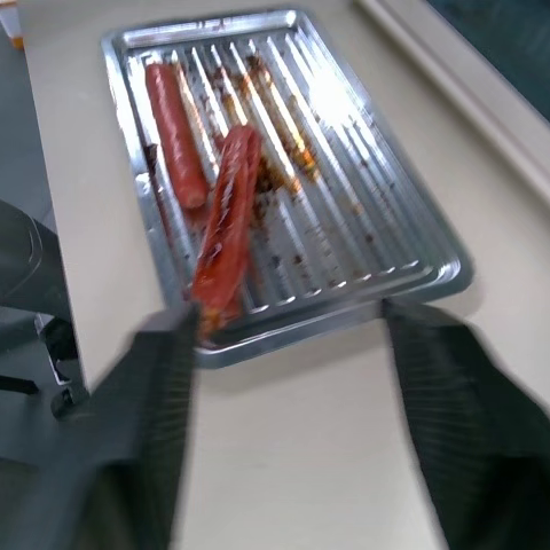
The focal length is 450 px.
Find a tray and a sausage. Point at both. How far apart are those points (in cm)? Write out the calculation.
Tray: at (350, 234), depth: about 25.7 cm
Sausage: at (189, 182), depth: about 24.9 cm
Gap in the image plane: about 9.4 cm
Depth gap = 25.7 - 24.9 = 0.8 cm
Total distance = sqrt(gap in the image plane^2 + depth gap^2) = sqrt(9.4^2 + 0.8^2) = 9.4 cm
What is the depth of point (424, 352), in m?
0.077
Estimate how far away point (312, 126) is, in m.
0.294
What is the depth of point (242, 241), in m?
0.224
